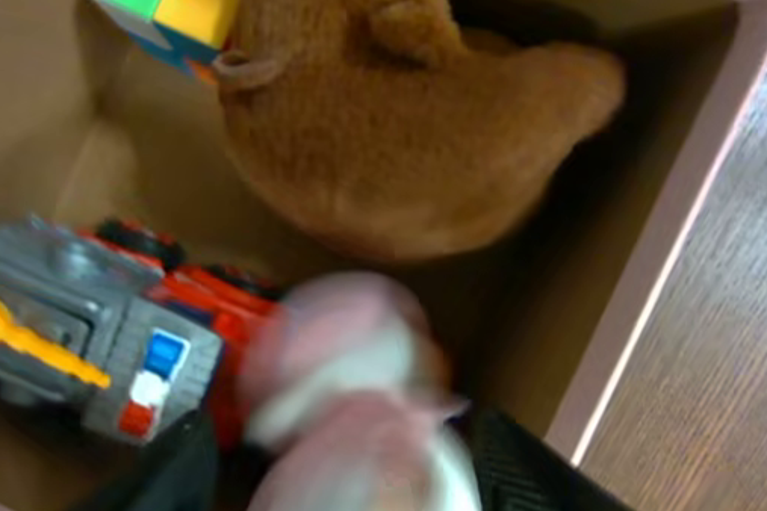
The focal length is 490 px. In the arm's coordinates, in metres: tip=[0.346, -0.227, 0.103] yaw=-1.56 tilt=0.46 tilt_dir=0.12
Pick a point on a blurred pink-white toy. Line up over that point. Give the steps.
Blurred pink-white toy: at (347, 372)
Spot straight below the gripper: (353, 379)
Gap right in the picture ≈ -0.002 m
Gap up in the picture ≈ 0.002 m
Picture right, in the arm's axes = (cos(yaw), sin(yaw)) = (cos(-1.56), sin(-1.56)) = (0.011, -1.000)
Picture up, in the arm's axes = (-sin(yaw), cos(yaw)) = (1.000, 0.011)
Move = gap right · picture right + gap up · picture up = -0.002 · (0.011, -1.000) + 0.002 · (1.000, 0.011) = (0.002, 0.002) m
New position = tip + move = (0.346, -0.227) + (0.002, 0.002) = (0.348, -0.225) m
Distance to move = √(0.002² + 0.002²) = 0.003 m
Already lined up (within 0.02 m)? 0.003 < 0.02, so yes
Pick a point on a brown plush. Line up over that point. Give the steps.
Brown plush: at (391, 124)
Spot straight below the gripper: (353, 379)
Gap right in the picture ≈ 0.010 m
Gap up in the picture ≈ 0.072 m
Picture right, in the arm's axes = (cos(yaw), sin(yaw)) = (cos(-1.56), sin(-1.56)) = (0.011, -1.000)
Picture up, in the arm's axes = (-sin(yaw), cos(yaw)) = (1.000, 0.011)
Move = gap right · picture right + gap up · picture up = 0.010 · (0.011, -1.000) + 0.072 · (1.000, 0.011) = (0.072, -0.009) m
New position = tip + move = (0.346, -0.227) + (0.072, -0.009) = (0.418, -0.236) m
Distance to move = √(0.072² + (-0.009)²) = 0.073 m
Already lined up (within 0.02 m)? 0.073 ≥ 0.02, so no
